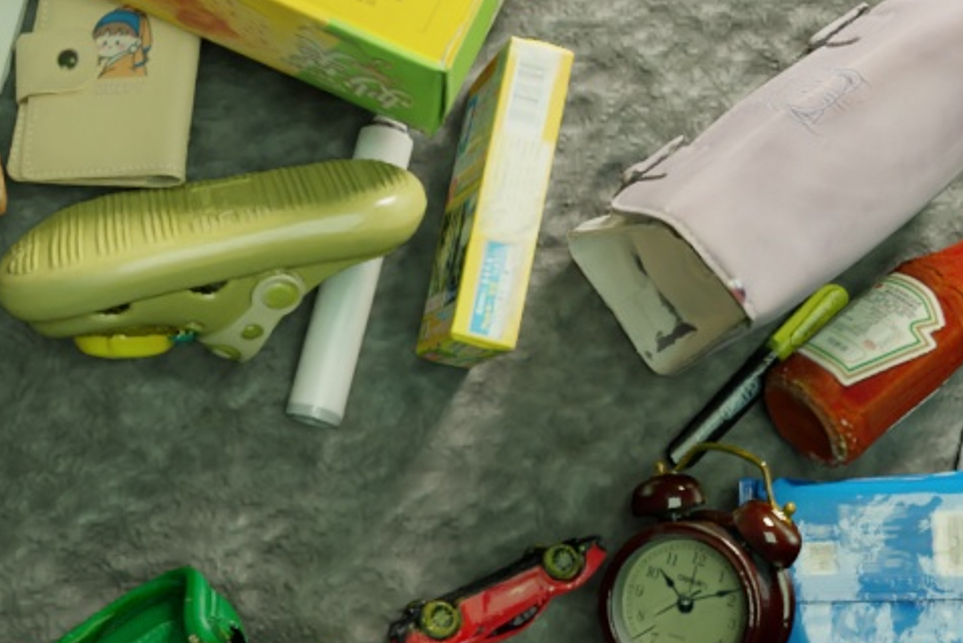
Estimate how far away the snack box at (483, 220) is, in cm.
84.4
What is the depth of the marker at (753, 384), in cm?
89.8
